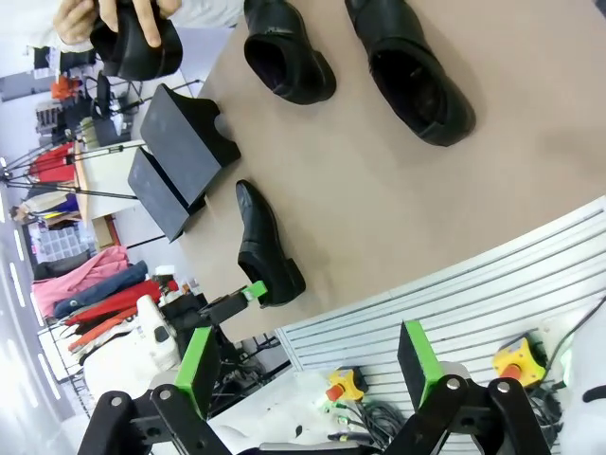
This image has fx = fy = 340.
- foreground pick, the stand at <181, 133> vs the point at <574, 355>: point at <574, 355>
- lens-to-point at <366, 45> distance (inches): 14.9
- greater camera distance (the point at <26, 67>, the point at <491, 14>): point at <26, 67>
- farther of the point at <115, 170> and the point at <84, 58>: point at <84, 58>
- camera range to the point at <228, 55> (inches): 25.4
